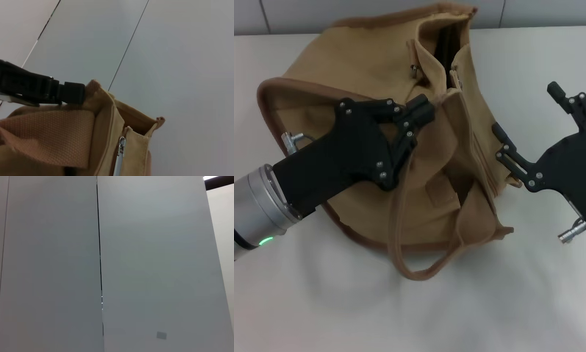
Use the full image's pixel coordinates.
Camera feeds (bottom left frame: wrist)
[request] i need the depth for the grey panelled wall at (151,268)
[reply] 81.4 centimeters
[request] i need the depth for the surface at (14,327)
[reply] 54.1 centimeters
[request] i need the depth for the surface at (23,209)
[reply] 63.2 centimeters
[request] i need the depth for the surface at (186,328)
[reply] 71.8 centimeters
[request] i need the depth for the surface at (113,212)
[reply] 94.5 centimeters
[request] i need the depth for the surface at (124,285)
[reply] 84.2 centimeters
